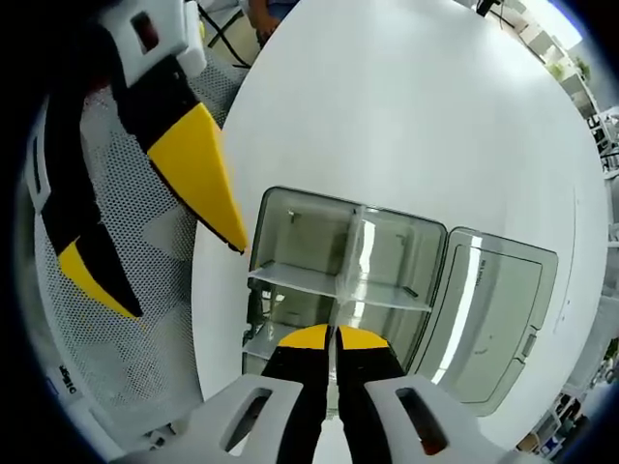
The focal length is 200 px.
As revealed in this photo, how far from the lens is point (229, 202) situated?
0.053 m

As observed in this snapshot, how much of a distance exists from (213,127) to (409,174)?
157 millimetres

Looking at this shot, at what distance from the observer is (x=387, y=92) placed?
0.518 ft

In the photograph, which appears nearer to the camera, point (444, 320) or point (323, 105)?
point (444, 320)

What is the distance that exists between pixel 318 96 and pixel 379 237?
141 millimetres

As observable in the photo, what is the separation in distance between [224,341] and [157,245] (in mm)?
119

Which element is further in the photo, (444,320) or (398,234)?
(398,234)

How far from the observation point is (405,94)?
157mm

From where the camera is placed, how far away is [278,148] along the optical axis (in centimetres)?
16.1

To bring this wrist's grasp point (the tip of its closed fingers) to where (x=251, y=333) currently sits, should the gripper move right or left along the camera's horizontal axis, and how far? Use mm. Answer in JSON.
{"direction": "left", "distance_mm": 60}

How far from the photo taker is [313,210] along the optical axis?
16.0 cm

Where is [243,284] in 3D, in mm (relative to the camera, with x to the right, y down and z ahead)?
(-71, 43, 164)

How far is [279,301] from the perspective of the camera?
161 millimetres

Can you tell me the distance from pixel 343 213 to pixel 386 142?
74mm

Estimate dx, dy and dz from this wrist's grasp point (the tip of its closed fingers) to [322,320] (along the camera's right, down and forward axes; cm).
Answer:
(-1.3, 1.6, 3.3)

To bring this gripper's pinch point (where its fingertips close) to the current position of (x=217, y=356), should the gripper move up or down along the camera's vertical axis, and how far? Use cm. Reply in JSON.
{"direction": "down", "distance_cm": 7.3}

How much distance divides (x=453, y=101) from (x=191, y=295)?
34.8 cm

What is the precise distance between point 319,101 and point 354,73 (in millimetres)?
53

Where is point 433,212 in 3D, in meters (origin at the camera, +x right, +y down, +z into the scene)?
(0.094, -0.020, 0.159)

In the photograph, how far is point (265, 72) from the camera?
160 mm

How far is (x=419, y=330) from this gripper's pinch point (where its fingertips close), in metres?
0.055

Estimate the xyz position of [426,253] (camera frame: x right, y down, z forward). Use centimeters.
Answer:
(7.0, 1.3, 12.9)

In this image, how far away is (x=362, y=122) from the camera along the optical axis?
15.9 centimetres

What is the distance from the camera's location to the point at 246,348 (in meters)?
0.112
